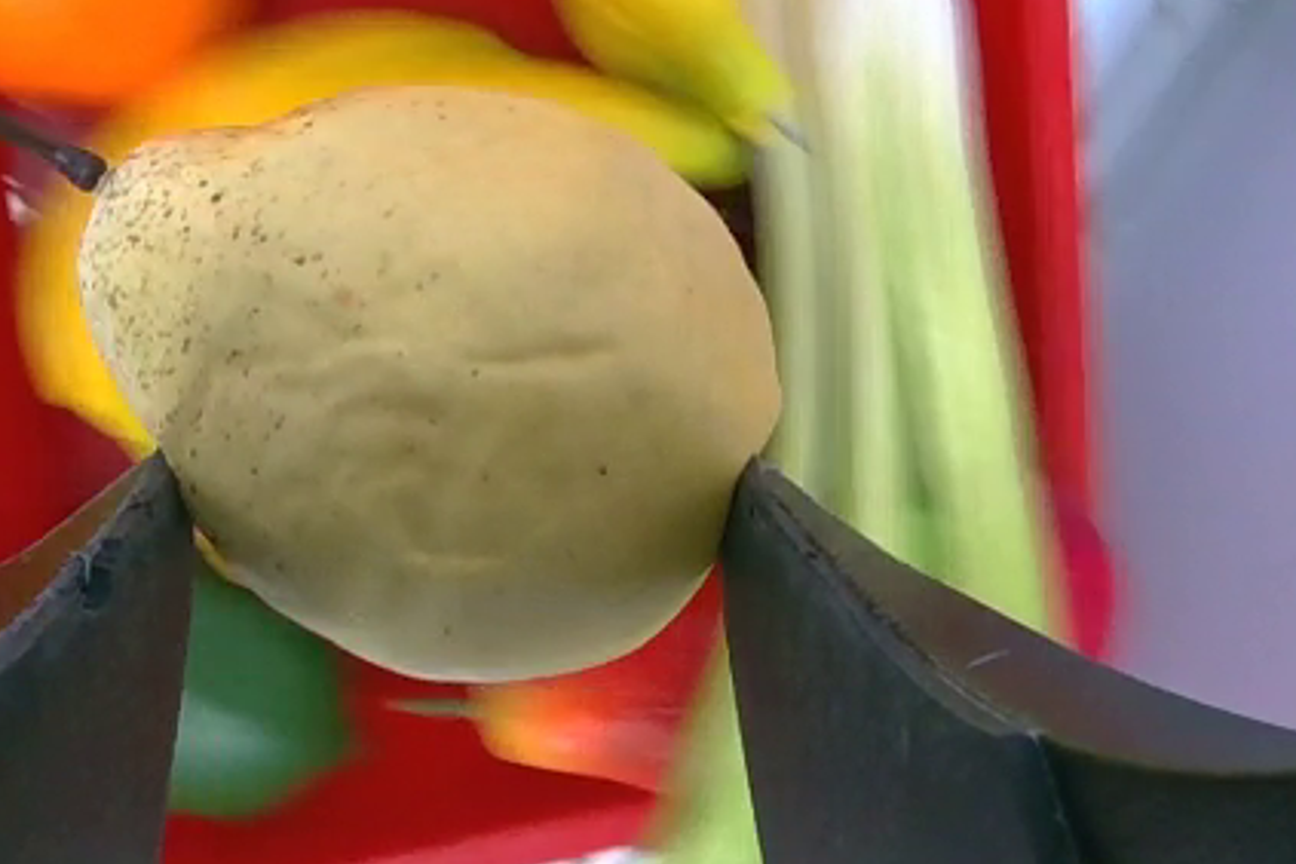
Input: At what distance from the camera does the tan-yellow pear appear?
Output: 12.1 cm
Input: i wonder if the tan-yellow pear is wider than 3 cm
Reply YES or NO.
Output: YES
